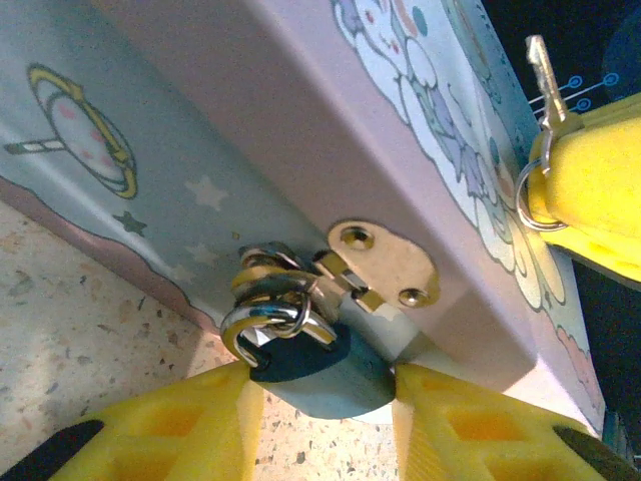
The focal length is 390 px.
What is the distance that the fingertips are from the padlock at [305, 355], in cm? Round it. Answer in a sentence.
The gap from the gripper tips to the padlock at [305, 355] is around 2 cm.

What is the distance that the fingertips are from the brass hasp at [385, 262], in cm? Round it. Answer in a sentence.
The gap from the gripper tips to the brass hasp at [385, 262] is around 5 cm.

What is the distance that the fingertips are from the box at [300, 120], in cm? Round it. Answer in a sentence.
The gap from the gripper tips to the box at [300, 120] is around 7 cm.

